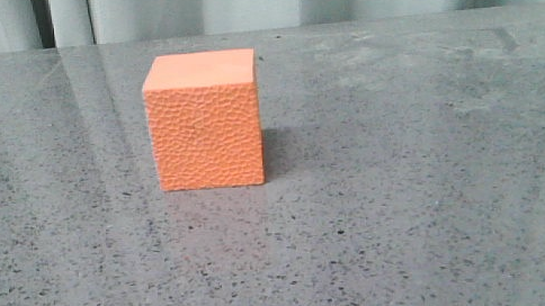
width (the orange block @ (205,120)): 2.3 in
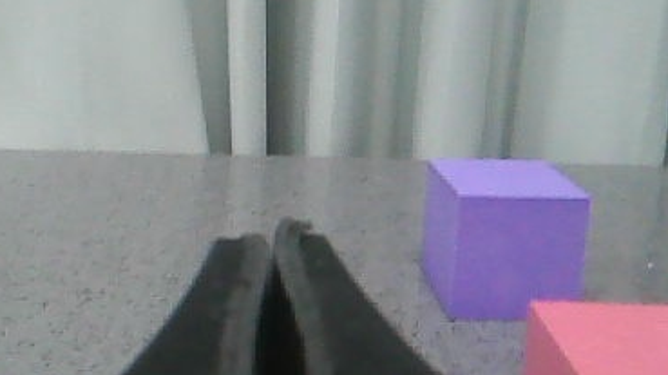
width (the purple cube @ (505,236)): 3.1 in
